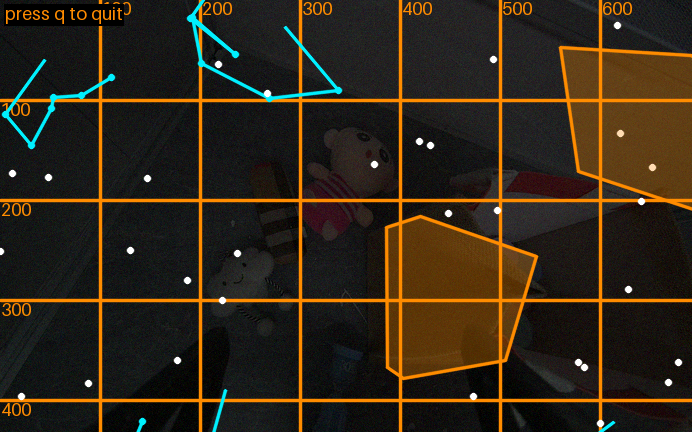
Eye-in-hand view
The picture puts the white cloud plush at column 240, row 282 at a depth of 32.1 centimeters.
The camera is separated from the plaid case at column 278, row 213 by 36.8 centimeters.
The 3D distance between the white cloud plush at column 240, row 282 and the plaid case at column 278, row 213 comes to 10.3 centimeters.
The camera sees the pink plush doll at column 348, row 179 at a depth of 37.2 centimeters.
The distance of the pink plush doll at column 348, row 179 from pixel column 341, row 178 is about 1.3 centimeters.
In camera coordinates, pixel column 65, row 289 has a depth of 32.0 centimeters.
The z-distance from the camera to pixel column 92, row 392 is 28.8 centimeters.
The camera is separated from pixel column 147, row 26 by 37.7 centimeters.
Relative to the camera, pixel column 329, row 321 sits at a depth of 36.5 centimeters.
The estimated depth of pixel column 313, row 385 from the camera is 33.3 centimeters.
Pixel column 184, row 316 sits 33.2 centimeters from the camera.
